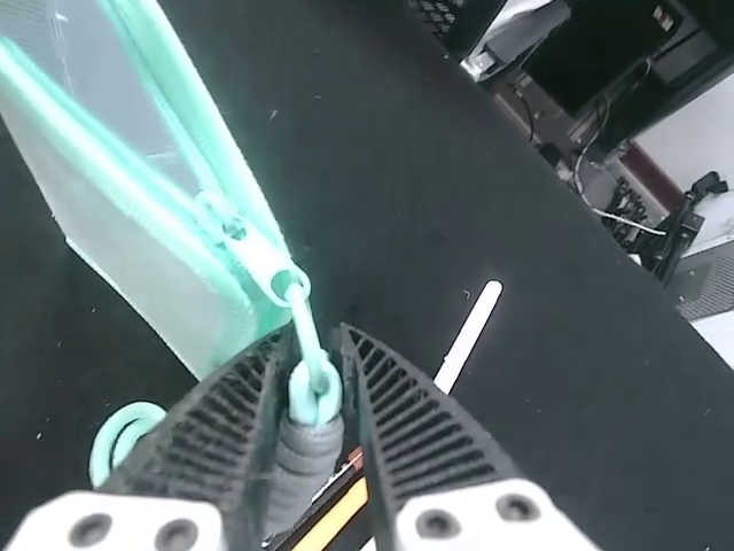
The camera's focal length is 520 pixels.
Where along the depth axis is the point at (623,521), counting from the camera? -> 372 mm
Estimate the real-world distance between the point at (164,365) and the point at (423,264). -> 195 mm
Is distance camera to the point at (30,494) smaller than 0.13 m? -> No
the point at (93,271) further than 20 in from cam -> No
